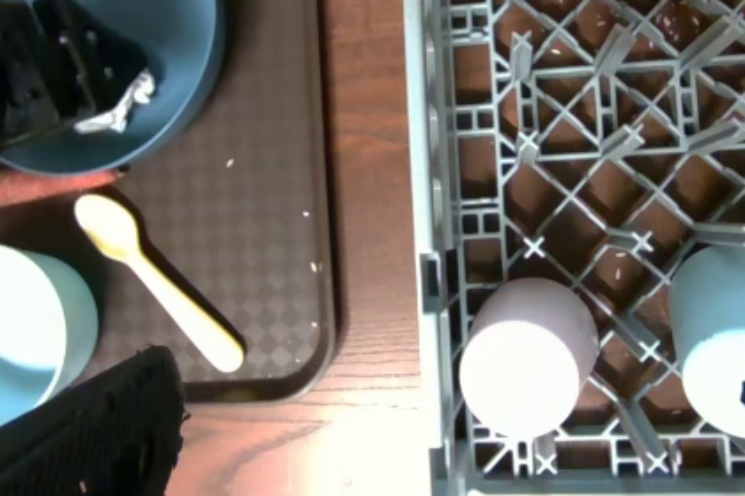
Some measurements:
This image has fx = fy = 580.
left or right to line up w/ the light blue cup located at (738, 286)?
Right, judging by the image.
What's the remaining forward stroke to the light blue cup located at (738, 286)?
About 16.5 cm.
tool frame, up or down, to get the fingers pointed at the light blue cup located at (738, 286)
It's down.
